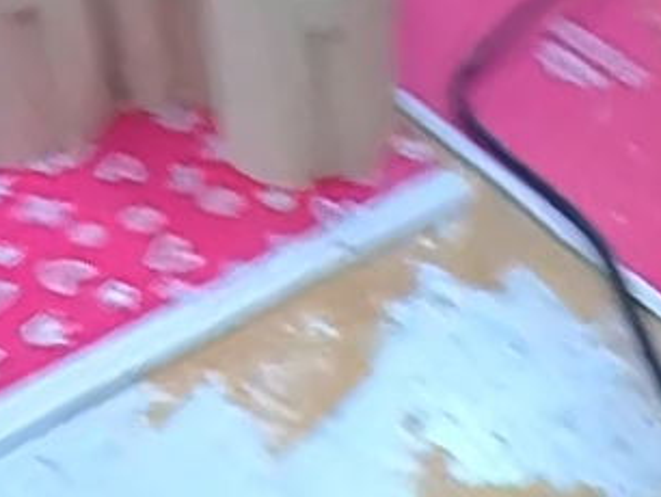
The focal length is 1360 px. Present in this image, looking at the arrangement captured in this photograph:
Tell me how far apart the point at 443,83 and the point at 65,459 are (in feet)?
0.820

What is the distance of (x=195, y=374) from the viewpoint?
1.751 ft

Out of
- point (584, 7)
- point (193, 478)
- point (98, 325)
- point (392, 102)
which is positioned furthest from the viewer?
point (584, 7)

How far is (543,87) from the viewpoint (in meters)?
0.649

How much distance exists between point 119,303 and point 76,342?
0.025 metres

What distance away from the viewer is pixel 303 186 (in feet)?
2.005

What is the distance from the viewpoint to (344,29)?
55.9cm

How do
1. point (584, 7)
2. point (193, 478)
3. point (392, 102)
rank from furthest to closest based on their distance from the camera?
point (584, 7)
point (392, 102)
point (193, 478)

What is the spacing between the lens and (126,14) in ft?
2.036

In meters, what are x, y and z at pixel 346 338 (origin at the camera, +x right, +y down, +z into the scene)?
(0.006, 0.036, 0.543)

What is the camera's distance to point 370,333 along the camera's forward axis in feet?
1.784

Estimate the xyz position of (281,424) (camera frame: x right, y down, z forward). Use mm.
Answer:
(-19, 67, 517)

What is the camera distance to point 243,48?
593 millimetres

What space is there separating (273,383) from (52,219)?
0.140 metres

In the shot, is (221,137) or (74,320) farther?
(221,137)

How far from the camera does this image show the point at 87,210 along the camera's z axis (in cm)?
60.9

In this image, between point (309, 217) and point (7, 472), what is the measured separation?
0.567ft

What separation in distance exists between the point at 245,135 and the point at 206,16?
0.057 m

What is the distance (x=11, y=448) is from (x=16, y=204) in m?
0.141

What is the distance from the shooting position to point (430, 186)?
1.990 feet

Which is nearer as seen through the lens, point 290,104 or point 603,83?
point 290,104

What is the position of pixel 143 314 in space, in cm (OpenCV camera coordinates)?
(-7.6, 2.7, 55.7)

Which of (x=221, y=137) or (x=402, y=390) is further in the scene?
(x=221, y=137)
